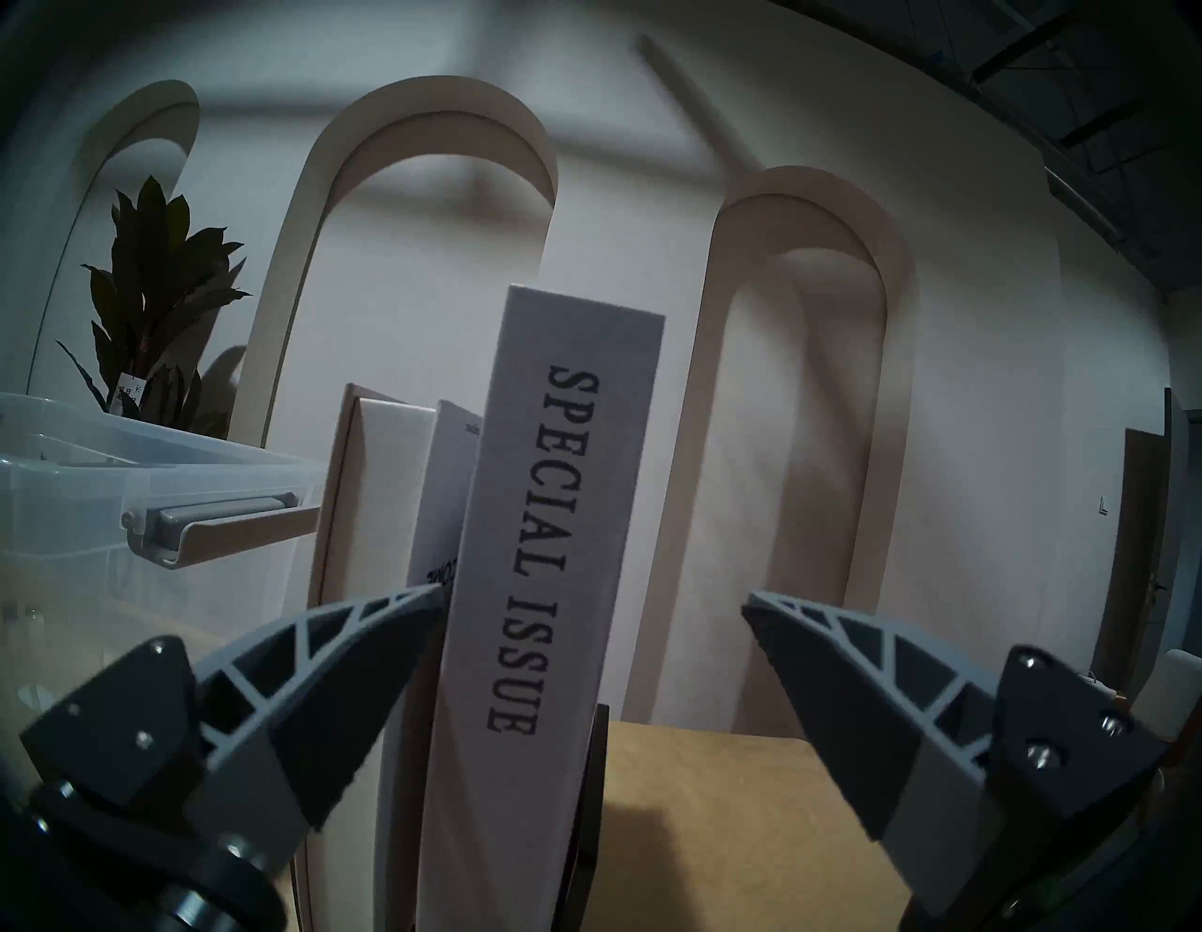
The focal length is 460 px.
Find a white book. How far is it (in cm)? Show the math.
Pixel: (574, 370)
Edges: (451, 606), (608, 634)
Apparent size = sqrt((608 - 451)**2 + (634 - 606)**2) = 159 px
Real size ~ 4.0 cm
Distance from the camera = focal length * real size / apparent size = 460 * 4.0 / 159 = 11.6 cm
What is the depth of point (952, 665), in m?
0.07
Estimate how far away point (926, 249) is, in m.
1.47
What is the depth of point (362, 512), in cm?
13.0
